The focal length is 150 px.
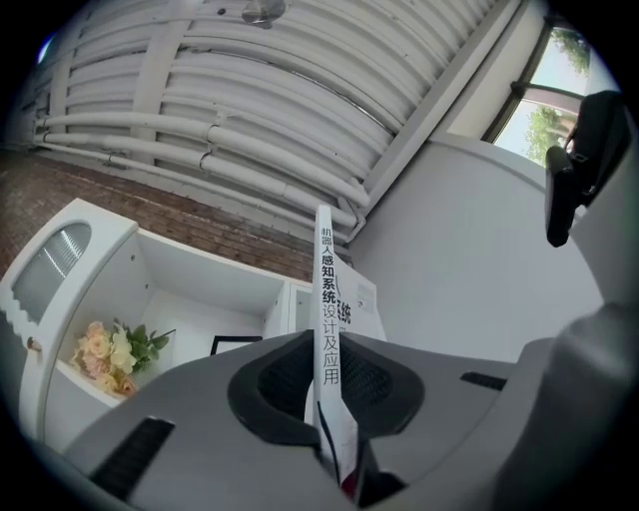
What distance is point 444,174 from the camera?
1.861 feet

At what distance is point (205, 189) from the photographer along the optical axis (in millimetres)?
713

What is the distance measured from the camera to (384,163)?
0.838 m

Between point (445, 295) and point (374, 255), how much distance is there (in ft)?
1.642

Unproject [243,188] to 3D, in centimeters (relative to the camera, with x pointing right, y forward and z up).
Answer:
(-46.6, 81.7, 41.3)

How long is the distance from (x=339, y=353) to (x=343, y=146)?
1185 mm

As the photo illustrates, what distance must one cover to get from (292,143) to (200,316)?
1.074 metres

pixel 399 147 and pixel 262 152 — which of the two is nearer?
pixel 262 152

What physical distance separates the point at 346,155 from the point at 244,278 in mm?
1089

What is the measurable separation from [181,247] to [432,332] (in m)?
0.802

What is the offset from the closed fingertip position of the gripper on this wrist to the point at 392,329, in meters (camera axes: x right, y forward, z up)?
(0.350, 0.541, -0.310)

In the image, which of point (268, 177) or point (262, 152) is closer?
point (262, 152)

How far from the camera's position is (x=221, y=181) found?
746 mm

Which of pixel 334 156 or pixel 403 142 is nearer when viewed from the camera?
pixel 403 142

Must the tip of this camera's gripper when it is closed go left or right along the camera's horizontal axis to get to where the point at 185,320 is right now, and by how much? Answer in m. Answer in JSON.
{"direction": "left", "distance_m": 0.314}

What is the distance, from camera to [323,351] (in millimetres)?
87

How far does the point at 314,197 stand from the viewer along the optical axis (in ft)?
2.670

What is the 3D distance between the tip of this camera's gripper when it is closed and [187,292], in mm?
378

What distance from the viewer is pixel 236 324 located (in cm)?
31.5

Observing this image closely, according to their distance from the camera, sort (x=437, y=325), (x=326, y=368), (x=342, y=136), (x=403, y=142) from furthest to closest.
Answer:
(x=342, y=136) > (x=403, y=142) > (x=437, y=325) > (x=326, y=368)

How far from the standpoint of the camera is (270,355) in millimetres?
68

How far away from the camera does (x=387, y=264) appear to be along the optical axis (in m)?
0.808

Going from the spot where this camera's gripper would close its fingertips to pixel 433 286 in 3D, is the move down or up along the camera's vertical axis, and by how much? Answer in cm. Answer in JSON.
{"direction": "down", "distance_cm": 7.8}

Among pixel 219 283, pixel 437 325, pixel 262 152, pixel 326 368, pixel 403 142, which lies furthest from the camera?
pixel 403 142

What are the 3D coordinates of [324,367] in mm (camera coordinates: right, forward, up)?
(3, 83, -72)

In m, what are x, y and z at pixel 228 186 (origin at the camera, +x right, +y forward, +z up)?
(-0.552, 0.782, 0.421)

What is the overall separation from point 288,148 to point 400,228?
35.00 inches
